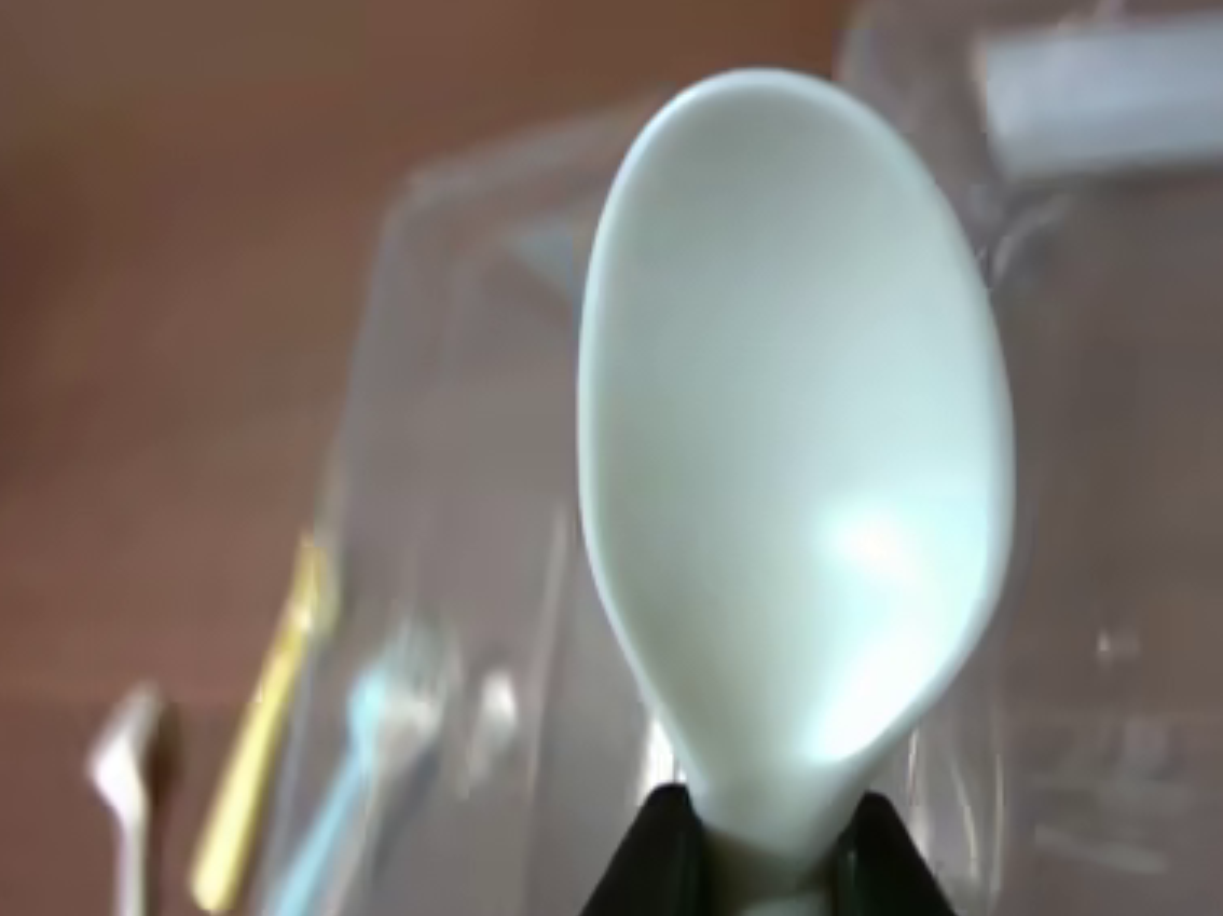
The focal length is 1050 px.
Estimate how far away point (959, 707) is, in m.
0.31
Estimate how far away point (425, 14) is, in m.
0.56
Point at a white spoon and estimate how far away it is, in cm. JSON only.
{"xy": [791, 354], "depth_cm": 10.8}
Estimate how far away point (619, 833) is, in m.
0.35
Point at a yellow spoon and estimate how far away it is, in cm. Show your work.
Position in the image: (315, 597)
Edges: (205, 907), (325, 558)
Size in the image = √((325 − 205)² + (907 − 558)²) = 369 px
Physical size ≈ 15.0 cm
Depth = focal length × physical size ÷ size in the image = 1050 × 15.0 ÷ 369 = 42.7 cm
